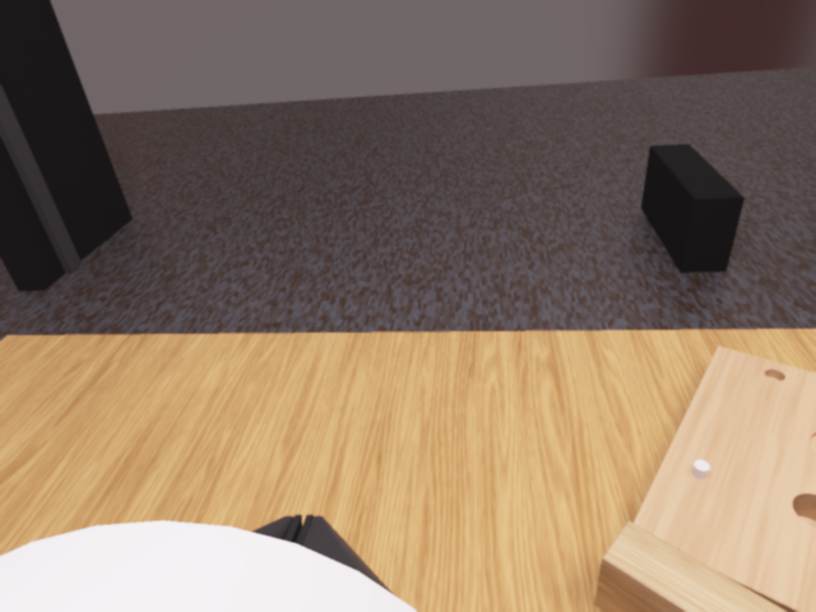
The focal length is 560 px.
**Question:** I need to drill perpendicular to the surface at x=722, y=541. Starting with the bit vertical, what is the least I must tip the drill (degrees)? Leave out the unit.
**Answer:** 0

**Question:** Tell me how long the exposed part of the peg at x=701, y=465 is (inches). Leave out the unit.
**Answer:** 0.3

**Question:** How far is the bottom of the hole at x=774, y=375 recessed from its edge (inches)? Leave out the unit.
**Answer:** 0.3

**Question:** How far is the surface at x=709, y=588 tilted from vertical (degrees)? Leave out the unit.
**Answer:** 90

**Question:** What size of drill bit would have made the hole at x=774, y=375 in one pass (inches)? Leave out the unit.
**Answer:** 0.5

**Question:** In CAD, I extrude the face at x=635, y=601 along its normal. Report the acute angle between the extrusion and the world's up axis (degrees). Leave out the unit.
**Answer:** 90

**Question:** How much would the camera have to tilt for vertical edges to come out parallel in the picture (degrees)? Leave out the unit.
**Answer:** 32

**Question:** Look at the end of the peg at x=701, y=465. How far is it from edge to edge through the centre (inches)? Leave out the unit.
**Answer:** 0.3

